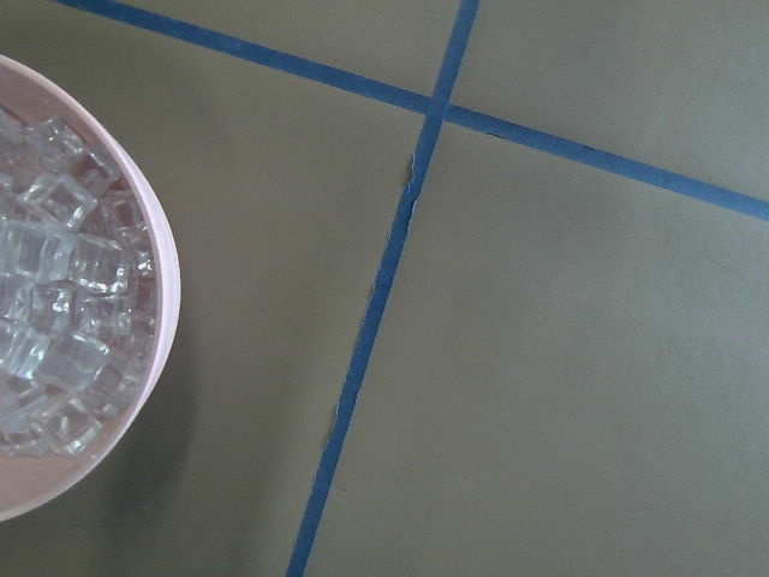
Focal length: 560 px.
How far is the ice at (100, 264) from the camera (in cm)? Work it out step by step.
Real size: about 2.5 cm
Endpoints: (94, 291), (106, 240)
Apparent size = sqrt((106 - 94)^2 + (291 - 240)^2) = 52 px
Distance from the camera = focal length * real size / apparent size = 560 * 2.5 / 52 = 26.9 cm
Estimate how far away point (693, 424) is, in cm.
32.5
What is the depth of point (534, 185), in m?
0.32
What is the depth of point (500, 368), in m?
0.32
